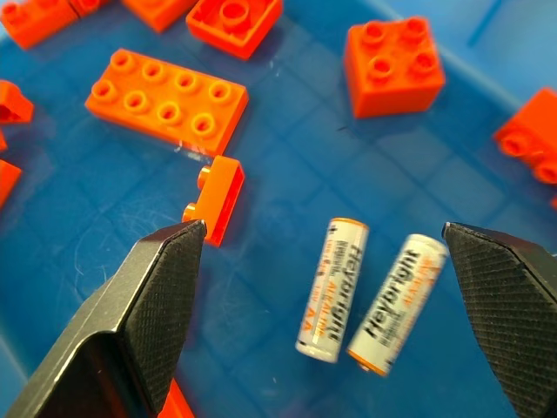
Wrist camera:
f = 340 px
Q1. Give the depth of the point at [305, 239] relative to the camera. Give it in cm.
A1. Around 13.0 centimeters.

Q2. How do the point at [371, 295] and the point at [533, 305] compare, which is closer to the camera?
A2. It's the point at [533, 305].

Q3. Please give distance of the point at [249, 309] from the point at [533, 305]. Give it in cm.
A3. 8.5 centimeters

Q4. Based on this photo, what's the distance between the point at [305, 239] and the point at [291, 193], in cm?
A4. Around 1.9 centimeters, point to point.

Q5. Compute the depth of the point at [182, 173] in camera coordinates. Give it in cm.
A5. 14.1 centimeters.

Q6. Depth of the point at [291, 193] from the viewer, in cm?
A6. Depth: 13.6 centimeters.

